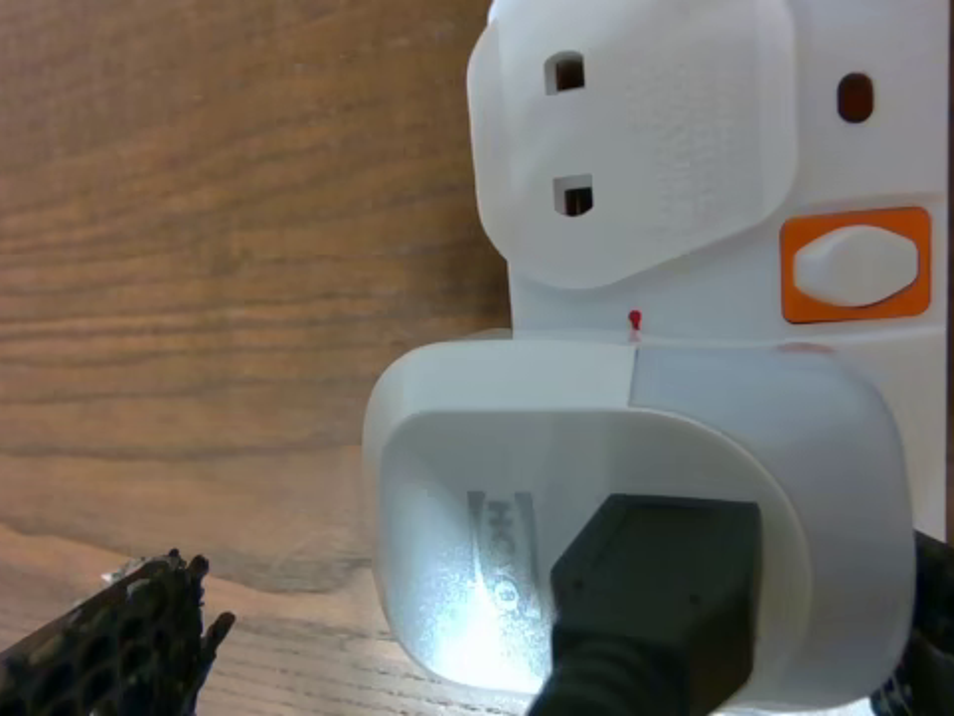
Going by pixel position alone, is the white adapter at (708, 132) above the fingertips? yes
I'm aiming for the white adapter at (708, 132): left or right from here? right
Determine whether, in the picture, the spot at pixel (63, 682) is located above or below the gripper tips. below
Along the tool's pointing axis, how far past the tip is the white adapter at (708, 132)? 25 millimetres
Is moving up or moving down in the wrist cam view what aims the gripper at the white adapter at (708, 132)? up
